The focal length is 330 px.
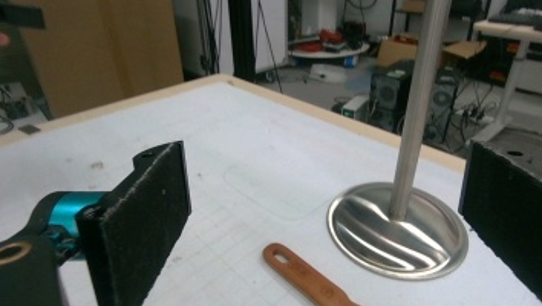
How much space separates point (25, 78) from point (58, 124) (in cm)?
201.0

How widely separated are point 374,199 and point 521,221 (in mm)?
330

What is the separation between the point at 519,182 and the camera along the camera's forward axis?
0.070 metres

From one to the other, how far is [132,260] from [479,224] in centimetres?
8.4

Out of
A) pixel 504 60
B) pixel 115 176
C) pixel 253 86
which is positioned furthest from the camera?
pixel 504 60

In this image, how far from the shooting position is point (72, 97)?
6.062 ft

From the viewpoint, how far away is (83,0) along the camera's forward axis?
1.676 metres

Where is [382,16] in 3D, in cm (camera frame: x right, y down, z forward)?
(110.3, -136.3, 320.8)

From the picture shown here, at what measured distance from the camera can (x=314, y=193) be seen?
0.416 m

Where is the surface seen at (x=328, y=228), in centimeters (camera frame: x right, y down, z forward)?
(6.3, 8.2, 36.1)

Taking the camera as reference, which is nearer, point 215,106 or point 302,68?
point 215,106

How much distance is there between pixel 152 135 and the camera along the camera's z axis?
57.0cm

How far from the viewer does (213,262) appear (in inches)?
13.00

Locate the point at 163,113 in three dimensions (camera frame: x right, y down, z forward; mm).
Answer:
(-204, -75, 643)

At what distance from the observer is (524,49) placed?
1.560 metres

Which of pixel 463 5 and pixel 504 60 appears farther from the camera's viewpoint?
pixel 463 5

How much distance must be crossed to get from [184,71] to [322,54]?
119.9cm

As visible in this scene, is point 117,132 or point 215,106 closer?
point 117,132

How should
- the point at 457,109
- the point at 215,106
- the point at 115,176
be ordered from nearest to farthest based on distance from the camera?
1. the point at 115,176
2. the point at 215,106
3. the point at 457,109

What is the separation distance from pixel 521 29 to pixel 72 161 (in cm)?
154.8

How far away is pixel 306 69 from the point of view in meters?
3.032

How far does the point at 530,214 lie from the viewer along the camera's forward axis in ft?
0.223

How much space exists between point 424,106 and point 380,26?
3.375 m
